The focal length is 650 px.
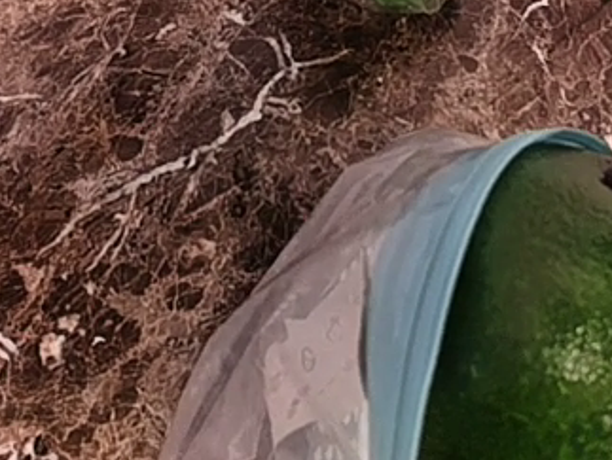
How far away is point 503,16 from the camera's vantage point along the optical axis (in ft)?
1.562

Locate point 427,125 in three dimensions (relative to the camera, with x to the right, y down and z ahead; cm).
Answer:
(7.7, -6.6, 40.5)

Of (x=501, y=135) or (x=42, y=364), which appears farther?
(x=501, y=135)

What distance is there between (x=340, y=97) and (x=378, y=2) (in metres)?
0.084

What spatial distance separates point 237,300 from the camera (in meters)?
0.324

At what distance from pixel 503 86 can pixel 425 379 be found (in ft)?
1.338

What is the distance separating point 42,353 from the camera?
282 mm

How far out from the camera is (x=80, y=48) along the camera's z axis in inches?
13.45

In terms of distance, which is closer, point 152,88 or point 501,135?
point 152,88

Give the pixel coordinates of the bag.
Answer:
(266, 426)

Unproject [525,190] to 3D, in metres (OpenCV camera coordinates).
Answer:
(0.031, -0.005, 0.088)

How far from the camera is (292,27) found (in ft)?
1.307

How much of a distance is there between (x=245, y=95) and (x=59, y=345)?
0.568 feet

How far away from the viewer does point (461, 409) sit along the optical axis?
0.277ft

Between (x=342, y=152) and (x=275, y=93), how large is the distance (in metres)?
0.052

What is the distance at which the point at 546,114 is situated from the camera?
452mm

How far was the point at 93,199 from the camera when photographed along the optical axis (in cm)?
31.6

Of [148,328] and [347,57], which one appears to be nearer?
[148,328]
